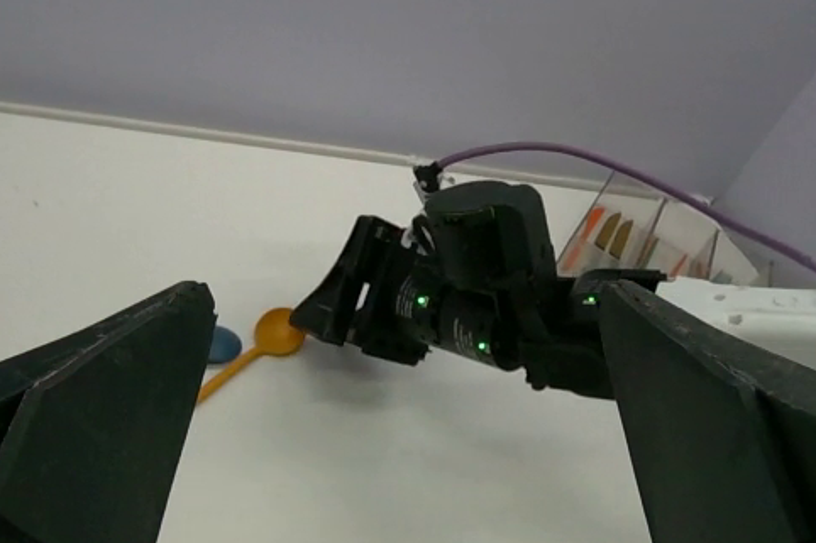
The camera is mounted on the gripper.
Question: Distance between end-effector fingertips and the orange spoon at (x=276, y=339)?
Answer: Roughly 427 mm.

